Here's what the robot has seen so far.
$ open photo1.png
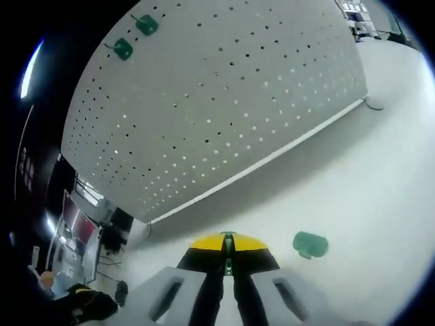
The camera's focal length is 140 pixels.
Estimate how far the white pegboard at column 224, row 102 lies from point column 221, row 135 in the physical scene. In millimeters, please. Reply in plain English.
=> It's about 54 mm.
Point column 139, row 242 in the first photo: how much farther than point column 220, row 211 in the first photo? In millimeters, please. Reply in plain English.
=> Estimated 102 mm.
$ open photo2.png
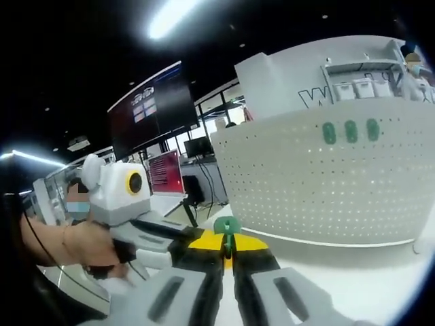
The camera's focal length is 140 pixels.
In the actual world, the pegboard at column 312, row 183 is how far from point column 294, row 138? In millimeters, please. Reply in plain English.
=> The distance is about 114 mm.
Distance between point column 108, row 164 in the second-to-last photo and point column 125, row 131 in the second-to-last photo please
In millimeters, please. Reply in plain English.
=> Estimated: 104 mm.
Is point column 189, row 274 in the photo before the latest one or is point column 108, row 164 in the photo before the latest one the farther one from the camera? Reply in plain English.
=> The more distant is point column 108, row 164 in the photo before the latest one.
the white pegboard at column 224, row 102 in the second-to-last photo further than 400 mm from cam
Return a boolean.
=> false
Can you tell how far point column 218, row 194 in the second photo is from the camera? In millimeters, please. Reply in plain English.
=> It's roughly 2574 mm from the lens.
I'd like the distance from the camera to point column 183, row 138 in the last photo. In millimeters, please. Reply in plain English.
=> Roughly 5432 mm from the viewpoint.
